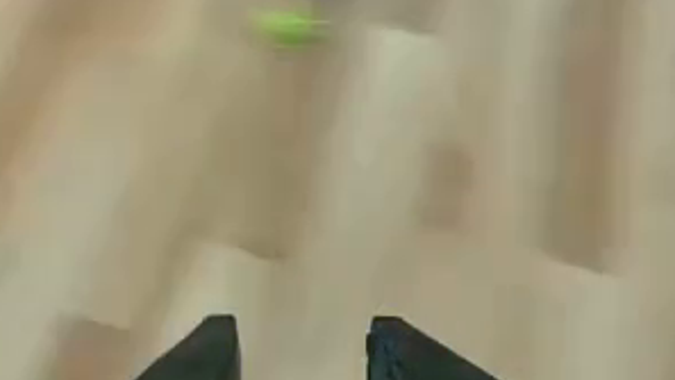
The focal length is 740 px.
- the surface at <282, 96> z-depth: 36 cm.
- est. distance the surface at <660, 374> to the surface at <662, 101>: 15 cm.
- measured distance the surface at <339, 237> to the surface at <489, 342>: 8 cm.
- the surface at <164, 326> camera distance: 29 cm.
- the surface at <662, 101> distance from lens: 40 cm.
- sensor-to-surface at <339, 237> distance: 33 cm.
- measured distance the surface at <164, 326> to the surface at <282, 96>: 13 cm.
